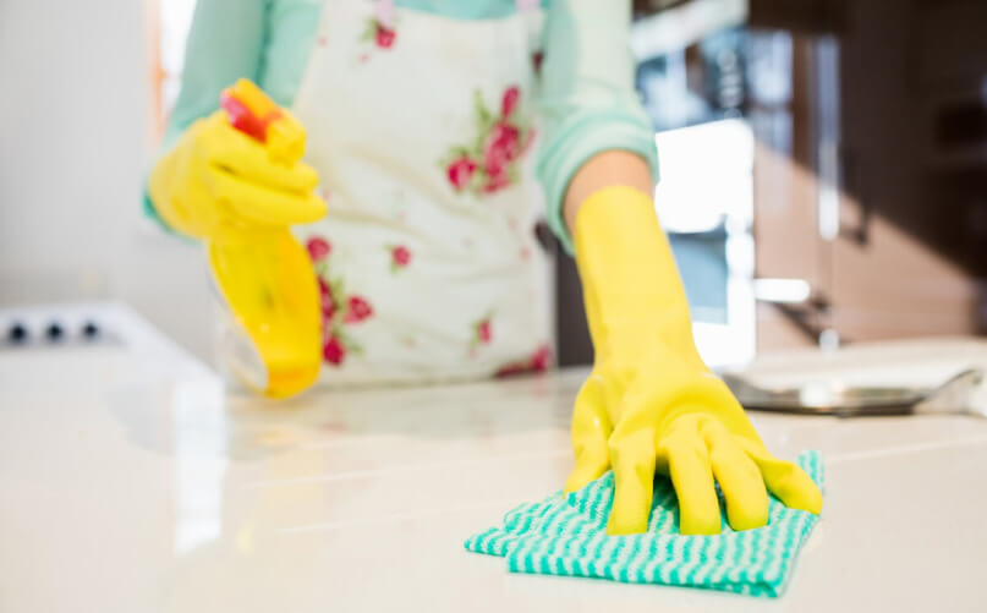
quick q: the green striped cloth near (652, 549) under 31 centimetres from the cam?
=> No.
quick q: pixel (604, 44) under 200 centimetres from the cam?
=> Yes.
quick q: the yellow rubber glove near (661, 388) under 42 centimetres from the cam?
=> No.
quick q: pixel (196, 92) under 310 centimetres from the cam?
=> Yes.
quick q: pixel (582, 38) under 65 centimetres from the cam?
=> No.
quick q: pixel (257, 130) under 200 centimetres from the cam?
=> Yes.
